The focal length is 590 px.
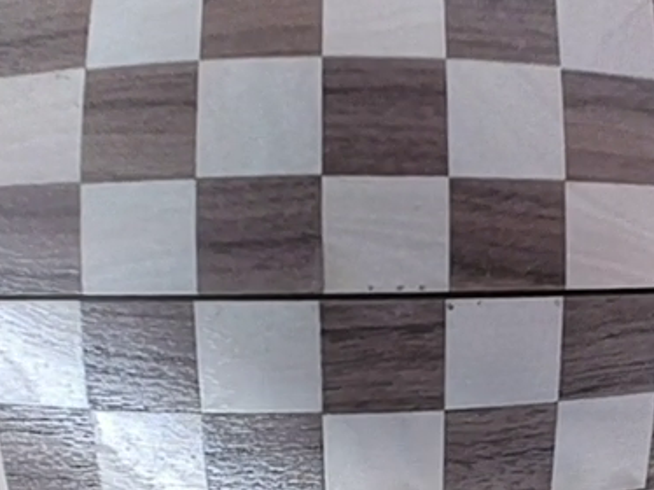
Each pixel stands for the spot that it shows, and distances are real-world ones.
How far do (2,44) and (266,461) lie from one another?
5.19 inches

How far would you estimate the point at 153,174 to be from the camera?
5.57 inches

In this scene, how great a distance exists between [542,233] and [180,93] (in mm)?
96

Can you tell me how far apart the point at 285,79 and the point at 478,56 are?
0.05 metres

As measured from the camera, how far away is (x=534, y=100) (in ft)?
0.46

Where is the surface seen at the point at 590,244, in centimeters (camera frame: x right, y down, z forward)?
(6.7, -0.1, 14.1)

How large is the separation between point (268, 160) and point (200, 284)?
0.03m

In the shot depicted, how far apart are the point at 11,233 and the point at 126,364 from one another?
1.83 inches

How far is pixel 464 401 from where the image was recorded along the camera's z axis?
143mm

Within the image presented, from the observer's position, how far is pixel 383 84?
0.14 m

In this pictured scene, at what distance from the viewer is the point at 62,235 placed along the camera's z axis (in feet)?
0.47

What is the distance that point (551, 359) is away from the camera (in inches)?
5.60

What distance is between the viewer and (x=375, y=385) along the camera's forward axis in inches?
5.62

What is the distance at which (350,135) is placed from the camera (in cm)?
14.1

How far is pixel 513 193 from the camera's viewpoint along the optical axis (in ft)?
0.46

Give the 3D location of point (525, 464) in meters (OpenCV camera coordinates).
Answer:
(0.052, 0.058, 0.143)

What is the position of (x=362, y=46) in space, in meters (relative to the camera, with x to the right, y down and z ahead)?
(0.008, -0.049, 0.141)

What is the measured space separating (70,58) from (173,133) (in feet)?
0.12
